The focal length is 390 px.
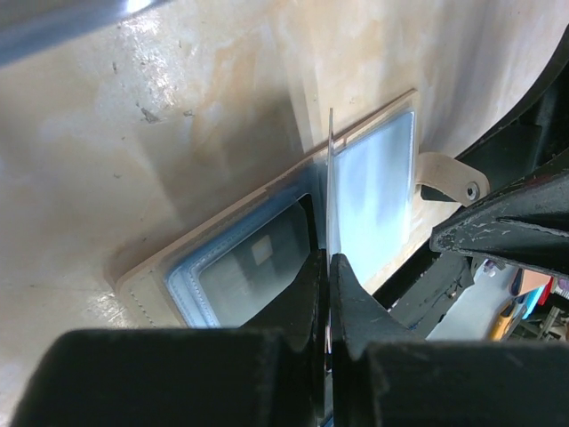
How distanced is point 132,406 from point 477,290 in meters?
0.528

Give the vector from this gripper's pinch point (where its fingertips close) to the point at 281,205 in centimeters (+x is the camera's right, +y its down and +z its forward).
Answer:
(-1.8, -2.2, 0.4)

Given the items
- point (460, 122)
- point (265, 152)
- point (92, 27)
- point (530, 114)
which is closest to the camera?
point (92, 27)

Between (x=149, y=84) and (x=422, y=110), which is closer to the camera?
(x=149, y=84)

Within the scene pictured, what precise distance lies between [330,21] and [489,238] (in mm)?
129

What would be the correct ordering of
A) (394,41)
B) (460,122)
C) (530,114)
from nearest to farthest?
(394,41) → (530,114) → (460,122)

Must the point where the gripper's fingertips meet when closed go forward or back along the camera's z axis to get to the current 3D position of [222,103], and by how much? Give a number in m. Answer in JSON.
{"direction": "back", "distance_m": 0.028}

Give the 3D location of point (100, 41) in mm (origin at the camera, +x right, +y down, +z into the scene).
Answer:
(-42, -39, 93)

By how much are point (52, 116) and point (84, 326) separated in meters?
0.064

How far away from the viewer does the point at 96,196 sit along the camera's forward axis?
0.108m

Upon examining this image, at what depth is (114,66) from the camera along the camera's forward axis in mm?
97

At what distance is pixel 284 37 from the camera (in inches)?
4.90

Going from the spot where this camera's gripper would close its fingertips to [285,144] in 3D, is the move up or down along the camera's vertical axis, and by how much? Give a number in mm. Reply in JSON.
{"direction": "up", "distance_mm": 45}

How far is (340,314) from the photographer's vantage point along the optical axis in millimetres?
85

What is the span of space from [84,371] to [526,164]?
23.9 centimetres

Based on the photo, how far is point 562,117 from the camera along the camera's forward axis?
7.58 inches

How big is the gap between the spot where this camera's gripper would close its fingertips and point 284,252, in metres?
0.019

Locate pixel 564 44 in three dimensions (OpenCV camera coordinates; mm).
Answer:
(146, -89, 184)

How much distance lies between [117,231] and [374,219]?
0.134 metres

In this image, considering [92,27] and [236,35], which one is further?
[236,35]

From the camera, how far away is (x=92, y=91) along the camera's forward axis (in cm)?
9.6

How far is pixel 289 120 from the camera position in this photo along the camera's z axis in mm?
141

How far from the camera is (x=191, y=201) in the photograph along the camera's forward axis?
5.06 inches

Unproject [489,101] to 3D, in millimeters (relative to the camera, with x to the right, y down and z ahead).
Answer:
(145, -79, 256)

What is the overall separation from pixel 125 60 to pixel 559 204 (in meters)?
0.181

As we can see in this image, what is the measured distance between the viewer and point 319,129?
0.505 feet

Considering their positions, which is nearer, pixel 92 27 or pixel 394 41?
pixel 92 27
